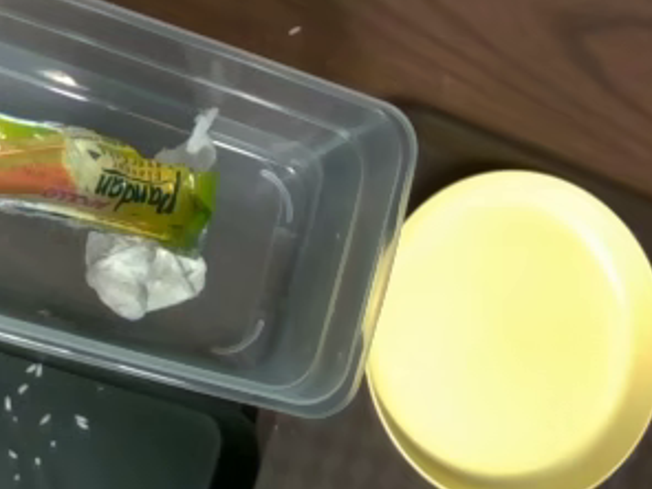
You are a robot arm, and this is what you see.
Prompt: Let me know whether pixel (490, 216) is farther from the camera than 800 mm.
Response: no

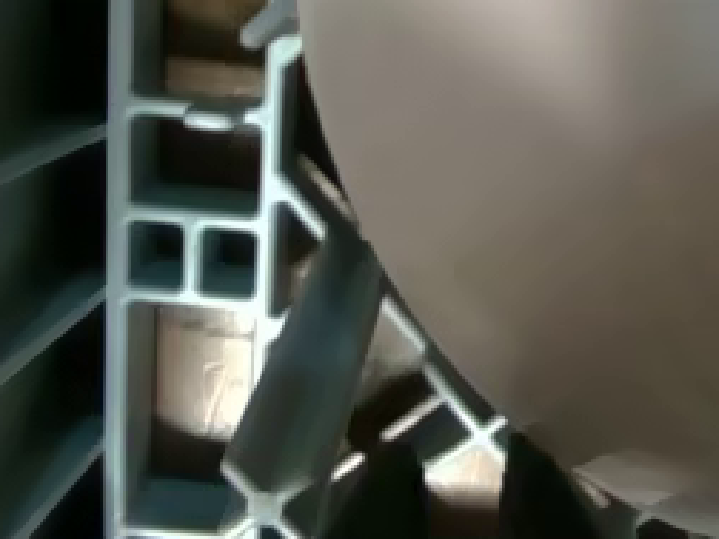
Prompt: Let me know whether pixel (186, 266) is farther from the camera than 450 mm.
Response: no

